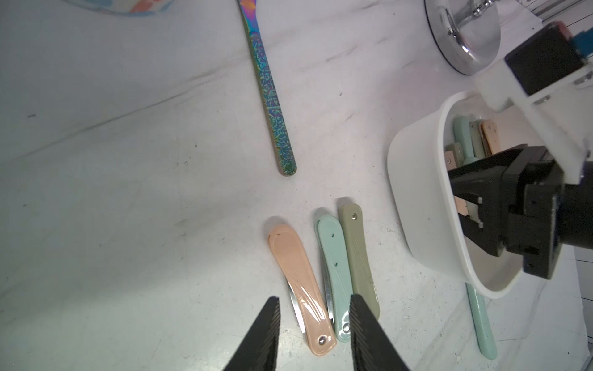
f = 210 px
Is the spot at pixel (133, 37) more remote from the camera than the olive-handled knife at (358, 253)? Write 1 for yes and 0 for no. 0
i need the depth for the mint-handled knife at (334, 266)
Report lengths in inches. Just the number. 6.6
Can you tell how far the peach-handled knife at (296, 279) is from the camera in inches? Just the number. 6.0
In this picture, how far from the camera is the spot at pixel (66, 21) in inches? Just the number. 4.5
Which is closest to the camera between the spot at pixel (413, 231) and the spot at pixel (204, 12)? spot at pixel (204, 12)
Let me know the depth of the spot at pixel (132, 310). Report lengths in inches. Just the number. 4.6
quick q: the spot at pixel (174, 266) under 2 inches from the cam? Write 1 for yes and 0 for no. 0
